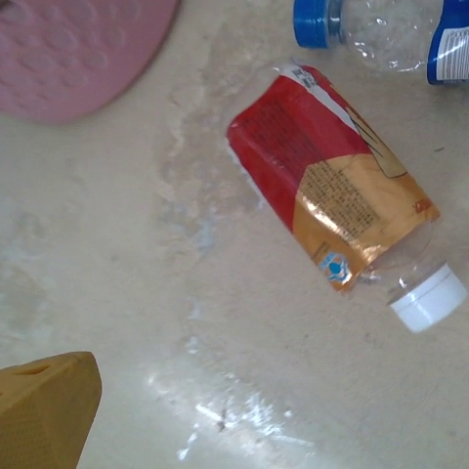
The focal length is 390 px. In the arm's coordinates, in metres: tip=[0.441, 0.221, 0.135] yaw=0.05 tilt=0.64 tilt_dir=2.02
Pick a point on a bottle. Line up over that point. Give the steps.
Bottle: at (342, 192)
Going straight down, the gripper lands at: (355, 319)
Offset right in the picture ≈ 0.004 m
Offset up in the picture ≈ 0.057 m
Picture right, in the arm's axes = (cos(yaw), sin(yaw)) = (cos(0.05), sin(0.05)) = (0.999, 0.050)
Picture up, in the arm's axes = (-sin(yaw), cos(yaw)) = (-0.050, 0.999)
Move = offset right × picture right + offset up × picture up = 0.004 × (0.999, 0.050) + 0.057 × (-0.050, 0.999) = (0.001, 0.057) m
New position = tip + move = (0.441, 0.221) + (0.001, 0.057) = (0.442, 0.278) m
Distance to move = √(0.001² + 0.057²) = 0.057 m
Lined up to begin with (within 0.02 m)? 0.057 ≥ 0.02, so no
